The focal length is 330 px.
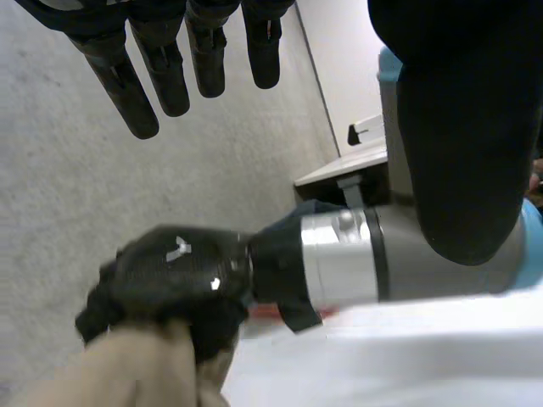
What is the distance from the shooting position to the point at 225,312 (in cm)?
22.8

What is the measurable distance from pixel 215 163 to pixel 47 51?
0.58 m

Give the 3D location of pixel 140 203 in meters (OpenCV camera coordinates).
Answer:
(-0.342, -0.006, 0.861)

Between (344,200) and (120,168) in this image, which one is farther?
(344,200)

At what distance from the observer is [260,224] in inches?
54.73

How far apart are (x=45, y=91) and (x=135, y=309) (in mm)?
702

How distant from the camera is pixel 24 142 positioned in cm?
64.2

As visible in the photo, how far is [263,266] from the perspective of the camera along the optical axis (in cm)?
26.0

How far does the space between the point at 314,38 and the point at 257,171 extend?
1.54 metres

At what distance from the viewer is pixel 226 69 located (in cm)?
141.2

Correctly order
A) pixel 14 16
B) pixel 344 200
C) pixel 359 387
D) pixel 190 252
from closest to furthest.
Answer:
pixel 190 252, pixel 359 387, pixel 14 16, pixel 344 200

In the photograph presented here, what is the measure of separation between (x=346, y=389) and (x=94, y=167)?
0.69 m

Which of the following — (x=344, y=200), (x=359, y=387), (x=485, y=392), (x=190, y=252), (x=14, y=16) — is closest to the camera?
(x=190, y=252)

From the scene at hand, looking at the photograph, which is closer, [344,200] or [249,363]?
[249,363]

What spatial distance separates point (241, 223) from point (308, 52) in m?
1.83

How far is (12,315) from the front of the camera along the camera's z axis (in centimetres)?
56.6

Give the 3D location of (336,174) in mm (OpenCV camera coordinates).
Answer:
(327, -164, 1705)

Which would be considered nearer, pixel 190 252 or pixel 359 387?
pixel 190 252

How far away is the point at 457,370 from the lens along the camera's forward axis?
0.37 meters

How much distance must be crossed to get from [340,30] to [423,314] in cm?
238.4

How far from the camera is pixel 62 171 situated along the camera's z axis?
697mm

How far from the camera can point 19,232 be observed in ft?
1.97

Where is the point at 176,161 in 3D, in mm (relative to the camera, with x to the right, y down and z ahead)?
(-293, -136, 1012)
